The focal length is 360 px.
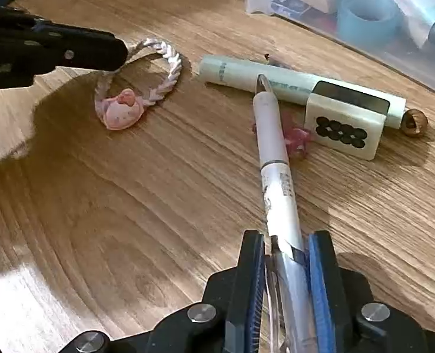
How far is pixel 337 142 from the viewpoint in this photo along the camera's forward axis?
0.505 feet

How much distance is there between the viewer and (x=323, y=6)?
192 millimetres

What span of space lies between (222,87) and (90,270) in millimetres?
116

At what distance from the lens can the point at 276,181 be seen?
134 mm

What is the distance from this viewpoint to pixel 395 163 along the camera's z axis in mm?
149

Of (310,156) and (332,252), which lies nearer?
(332,252)

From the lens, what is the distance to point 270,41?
0.215 m

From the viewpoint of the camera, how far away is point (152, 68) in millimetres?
213

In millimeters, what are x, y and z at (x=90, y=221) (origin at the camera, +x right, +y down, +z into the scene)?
(-56, 20, 154)

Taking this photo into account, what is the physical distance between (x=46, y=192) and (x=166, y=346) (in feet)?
0.409

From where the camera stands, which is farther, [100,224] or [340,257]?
[100,224]

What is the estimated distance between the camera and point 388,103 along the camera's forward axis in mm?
141

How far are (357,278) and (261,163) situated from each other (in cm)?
6.4

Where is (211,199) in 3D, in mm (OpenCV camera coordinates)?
(-3, 10, 152)

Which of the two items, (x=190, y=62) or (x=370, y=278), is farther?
(x=190, y=62)

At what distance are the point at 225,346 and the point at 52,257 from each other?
0.103 m

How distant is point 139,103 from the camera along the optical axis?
0.187 metres

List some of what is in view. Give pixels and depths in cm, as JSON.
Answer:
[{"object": "pen", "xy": [279, 175], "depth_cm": 13.5}]
